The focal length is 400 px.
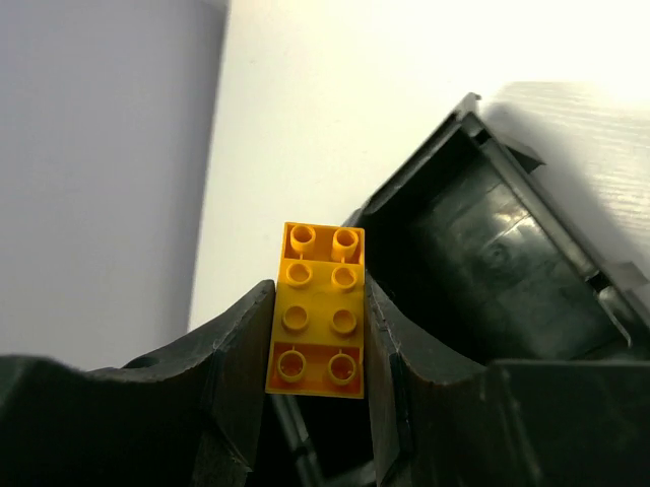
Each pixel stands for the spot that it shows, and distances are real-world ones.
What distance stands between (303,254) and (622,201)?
0.648 feet

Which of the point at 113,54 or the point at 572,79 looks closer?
the point at 572,79

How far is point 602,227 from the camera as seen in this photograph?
0.236 m

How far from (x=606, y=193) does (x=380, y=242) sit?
0.469 ft

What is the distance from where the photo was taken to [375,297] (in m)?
0.123

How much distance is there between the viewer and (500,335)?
0.273 m

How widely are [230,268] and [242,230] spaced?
2.25 inches

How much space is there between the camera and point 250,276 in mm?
492

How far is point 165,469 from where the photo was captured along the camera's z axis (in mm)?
61

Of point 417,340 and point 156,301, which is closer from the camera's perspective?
point 417,340

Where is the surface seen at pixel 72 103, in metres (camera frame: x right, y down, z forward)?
(-0.306, -0.161, 0.463)

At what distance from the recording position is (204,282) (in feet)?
1.891

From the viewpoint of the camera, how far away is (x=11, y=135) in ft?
1.420

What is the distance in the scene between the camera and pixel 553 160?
255mm

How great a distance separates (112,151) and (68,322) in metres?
0.234

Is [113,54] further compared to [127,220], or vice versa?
[127,220]

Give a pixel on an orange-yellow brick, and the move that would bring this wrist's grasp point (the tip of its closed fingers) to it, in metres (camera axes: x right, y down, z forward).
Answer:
(317,309), offset (0.000, 0.006, -0.008)

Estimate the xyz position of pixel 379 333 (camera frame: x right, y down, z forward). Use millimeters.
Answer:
(11, 22, 95)
